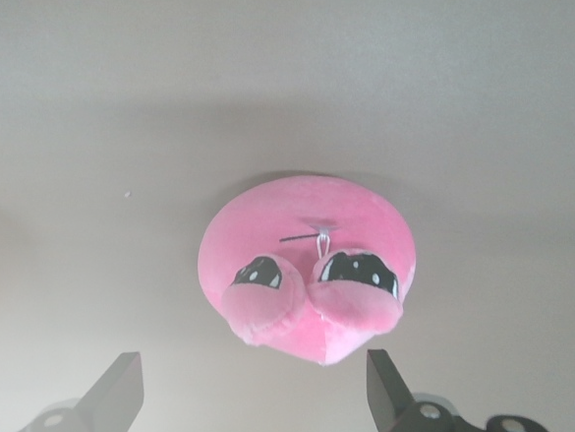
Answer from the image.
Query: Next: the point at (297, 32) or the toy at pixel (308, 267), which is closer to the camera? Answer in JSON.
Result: {"answer": "toy at pixel (308, 267)"}
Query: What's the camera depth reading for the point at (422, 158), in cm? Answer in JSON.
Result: {"answer_cm": 37.0}
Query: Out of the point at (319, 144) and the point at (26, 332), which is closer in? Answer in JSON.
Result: {"answer": "point at (319, 144)"}
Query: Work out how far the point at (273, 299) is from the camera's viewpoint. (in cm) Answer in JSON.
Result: {"answer_cm": 21.9}
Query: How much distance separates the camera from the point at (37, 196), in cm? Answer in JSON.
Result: {"answer_cm": 40.8}
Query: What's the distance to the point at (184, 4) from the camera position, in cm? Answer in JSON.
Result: {"answer_cm": 33.9}
